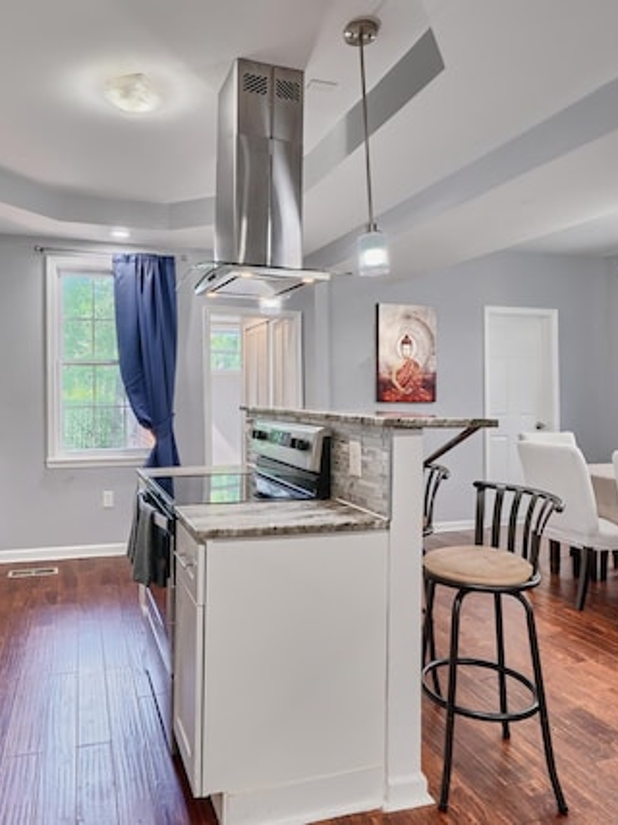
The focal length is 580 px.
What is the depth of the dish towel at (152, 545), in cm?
223.6
